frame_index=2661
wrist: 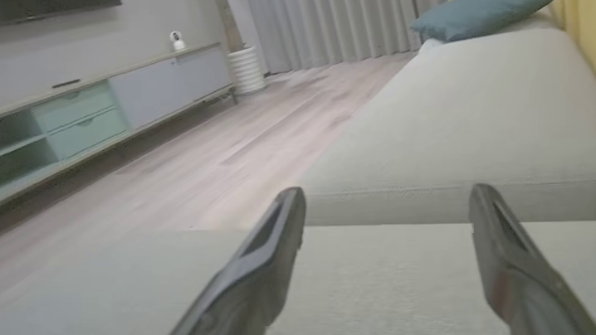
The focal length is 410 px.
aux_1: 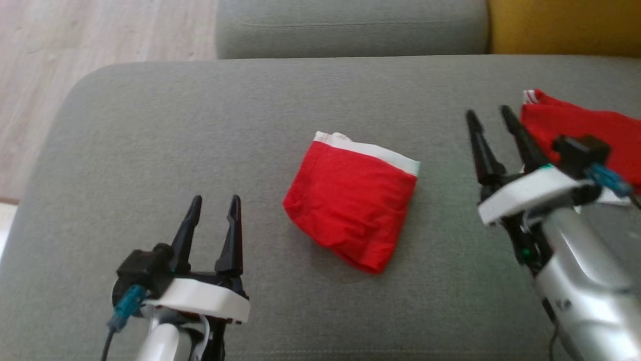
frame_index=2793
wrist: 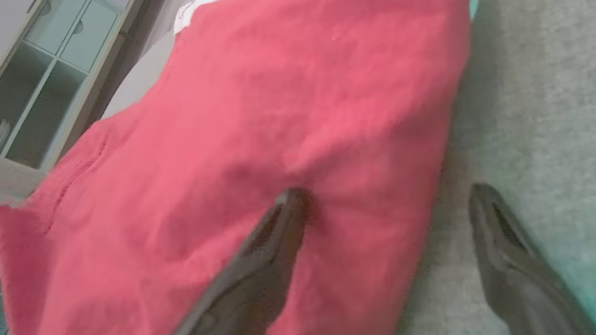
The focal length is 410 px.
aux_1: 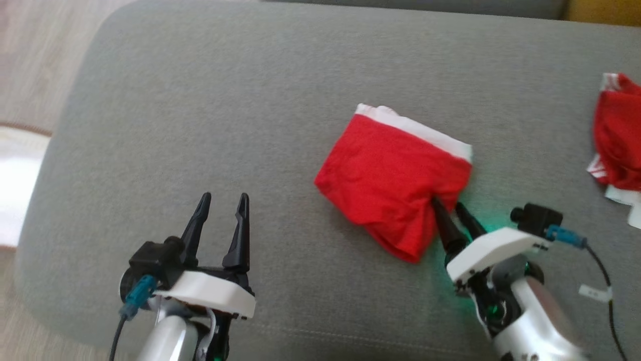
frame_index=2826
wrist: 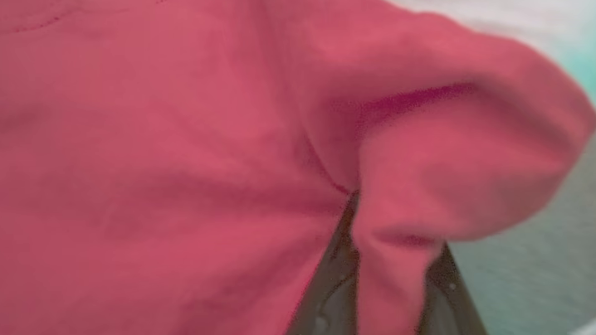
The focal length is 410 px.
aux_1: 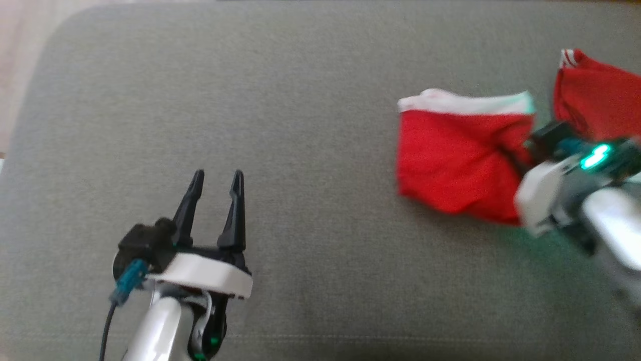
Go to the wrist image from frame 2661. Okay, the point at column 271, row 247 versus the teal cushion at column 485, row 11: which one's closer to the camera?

point at column 271, row 247

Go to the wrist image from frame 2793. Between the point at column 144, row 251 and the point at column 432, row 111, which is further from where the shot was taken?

point at column 144, row 251

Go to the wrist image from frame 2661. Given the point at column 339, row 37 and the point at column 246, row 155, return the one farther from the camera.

point at column 339, row 37

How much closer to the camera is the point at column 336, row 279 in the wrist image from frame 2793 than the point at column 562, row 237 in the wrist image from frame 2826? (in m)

0.05

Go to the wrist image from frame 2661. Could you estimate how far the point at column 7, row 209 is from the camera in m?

2.42

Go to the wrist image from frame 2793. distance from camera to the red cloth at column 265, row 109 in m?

0.11

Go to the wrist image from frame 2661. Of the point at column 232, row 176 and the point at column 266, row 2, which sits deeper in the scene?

point at column 266, row 2

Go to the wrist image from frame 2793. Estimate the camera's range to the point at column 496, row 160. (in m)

0.09

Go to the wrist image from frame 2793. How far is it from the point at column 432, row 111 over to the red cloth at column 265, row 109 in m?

0.04

